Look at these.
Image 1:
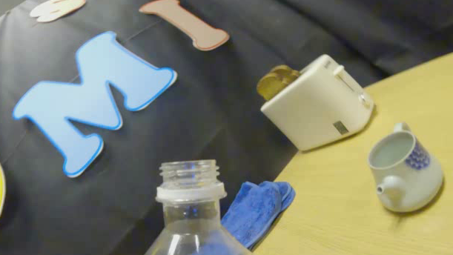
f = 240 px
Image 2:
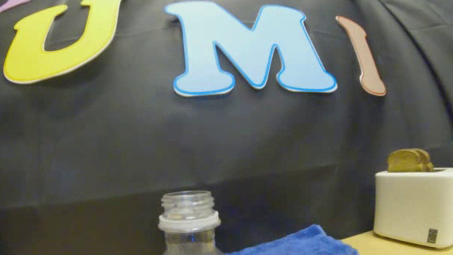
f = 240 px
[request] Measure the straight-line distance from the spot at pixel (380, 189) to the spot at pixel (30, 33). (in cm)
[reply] 97.8
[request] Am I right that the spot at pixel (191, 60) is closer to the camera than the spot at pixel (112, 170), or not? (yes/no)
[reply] No.
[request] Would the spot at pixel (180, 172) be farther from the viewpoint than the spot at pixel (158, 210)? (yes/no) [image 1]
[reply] No.
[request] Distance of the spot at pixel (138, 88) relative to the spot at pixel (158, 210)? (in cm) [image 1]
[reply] 33.3
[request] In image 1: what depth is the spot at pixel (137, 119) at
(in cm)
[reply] 52.3
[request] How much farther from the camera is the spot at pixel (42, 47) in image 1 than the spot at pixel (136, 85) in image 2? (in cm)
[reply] 8.4
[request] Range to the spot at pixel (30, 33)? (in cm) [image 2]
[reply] 43.0
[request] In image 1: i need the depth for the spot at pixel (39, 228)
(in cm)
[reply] 36.5
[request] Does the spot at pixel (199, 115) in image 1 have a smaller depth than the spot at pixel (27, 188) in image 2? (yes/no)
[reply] No.
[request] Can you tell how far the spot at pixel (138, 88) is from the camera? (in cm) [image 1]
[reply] 54.7
